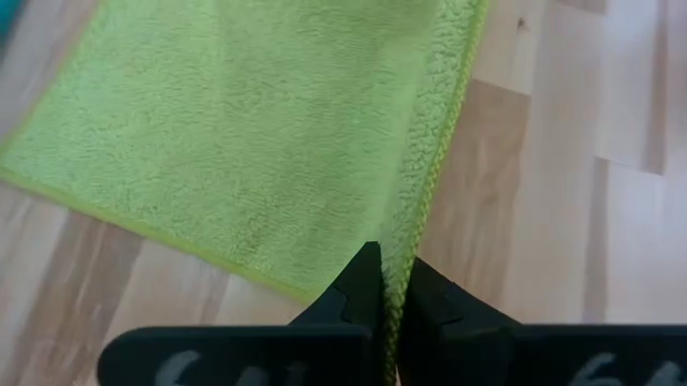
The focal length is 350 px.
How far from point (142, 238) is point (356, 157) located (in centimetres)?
10.9

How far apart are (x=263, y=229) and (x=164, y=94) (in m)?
0.087

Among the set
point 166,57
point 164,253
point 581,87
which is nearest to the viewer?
point 164,253

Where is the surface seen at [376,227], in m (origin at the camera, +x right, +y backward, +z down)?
(0.014, -0.171, 0.015)

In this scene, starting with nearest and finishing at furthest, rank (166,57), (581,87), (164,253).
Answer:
1. (164,253)
2. (166,57)
3. (581,87)

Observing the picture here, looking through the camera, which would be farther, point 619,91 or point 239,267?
point 619,91

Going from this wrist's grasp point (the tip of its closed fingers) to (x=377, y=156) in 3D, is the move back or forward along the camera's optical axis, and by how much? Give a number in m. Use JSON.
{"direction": "forward", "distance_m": 0.070}

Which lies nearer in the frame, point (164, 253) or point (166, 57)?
point (164, 253)

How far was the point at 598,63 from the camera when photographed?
0.689 feet

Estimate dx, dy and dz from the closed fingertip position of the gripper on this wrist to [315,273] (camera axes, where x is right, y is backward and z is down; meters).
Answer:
(-0.025, -0.054, 0.017)

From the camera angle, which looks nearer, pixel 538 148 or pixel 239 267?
pixel 239 267

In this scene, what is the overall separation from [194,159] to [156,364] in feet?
0.493

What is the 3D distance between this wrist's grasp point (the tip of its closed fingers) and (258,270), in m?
0.076

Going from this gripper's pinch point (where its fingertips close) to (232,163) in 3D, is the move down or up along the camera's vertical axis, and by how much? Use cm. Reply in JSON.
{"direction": "up", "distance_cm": 3.6}

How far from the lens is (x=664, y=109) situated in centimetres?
20.8

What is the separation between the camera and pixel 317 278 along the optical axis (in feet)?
0.536

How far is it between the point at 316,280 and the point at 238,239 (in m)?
0.041

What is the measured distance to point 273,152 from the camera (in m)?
0.176

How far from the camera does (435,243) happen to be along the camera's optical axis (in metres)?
0.175

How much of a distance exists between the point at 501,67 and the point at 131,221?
21.4 centimetres

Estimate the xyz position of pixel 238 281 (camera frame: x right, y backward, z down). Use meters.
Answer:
(-0.050, -0.161, 0.039)

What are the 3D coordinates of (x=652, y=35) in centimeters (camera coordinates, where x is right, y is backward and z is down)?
(19.4, -21.9, -10.2)

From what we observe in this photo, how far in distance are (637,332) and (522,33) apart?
0.221 metres

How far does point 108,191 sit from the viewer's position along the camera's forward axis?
6.44 inches

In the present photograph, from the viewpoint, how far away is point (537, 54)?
0.207m

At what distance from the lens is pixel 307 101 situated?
0.184 metres

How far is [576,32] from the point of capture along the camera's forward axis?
21.3 centimetres
